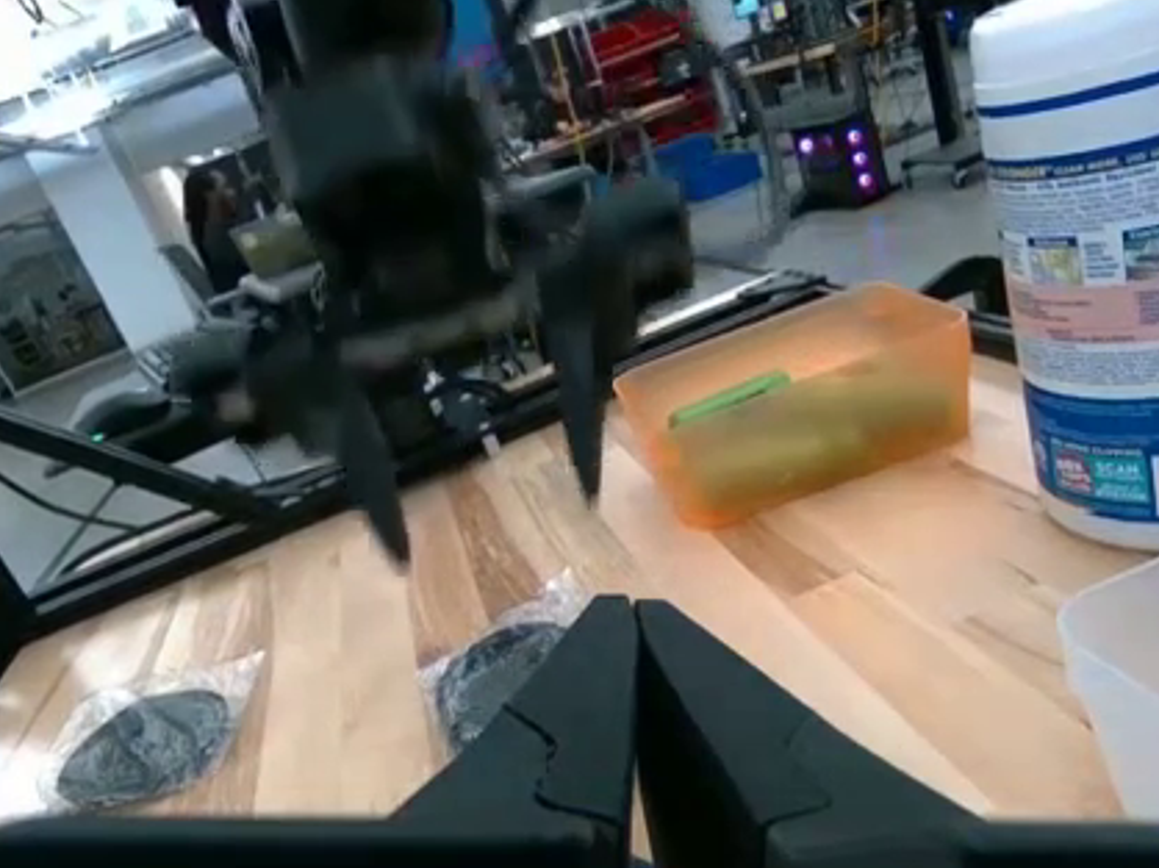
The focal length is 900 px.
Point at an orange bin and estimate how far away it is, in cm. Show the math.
Pixel: (819, 395)
Opposite edges: (646, 459), (969, 340)
Size in pixels = √((969 - 646)² + (459 - 340)²) = 344 px
Real size ≈ 18.1 cm
Distance = focal length · real size / size in pixels = 900 · 18.1 / 344 = 47.4 cm
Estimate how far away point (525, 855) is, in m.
0.035
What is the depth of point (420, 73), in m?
0.260
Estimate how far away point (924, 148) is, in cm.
429.1
